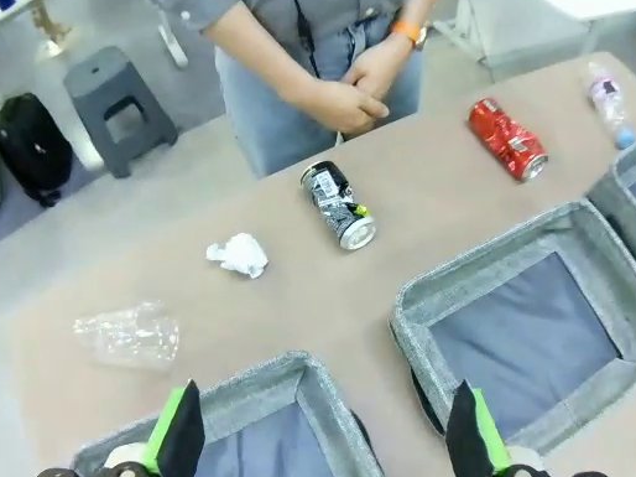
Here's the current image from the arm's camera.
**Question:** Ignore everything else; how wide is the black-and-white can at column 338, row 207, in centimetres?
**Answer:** 4.5 centimetres

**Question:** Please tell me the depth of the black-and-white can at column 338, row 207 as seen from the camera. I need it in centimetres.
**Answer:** 53.3 centimetres

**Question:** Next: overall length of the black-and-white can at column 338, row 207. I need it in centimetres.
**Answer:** 11.9 centimetres

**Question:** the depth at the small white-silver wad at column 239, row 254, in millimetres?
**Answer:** 519 millimetres

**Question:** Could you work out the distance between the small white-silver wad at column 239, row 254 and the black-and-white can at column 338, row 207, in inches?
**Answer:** 5.2 inches

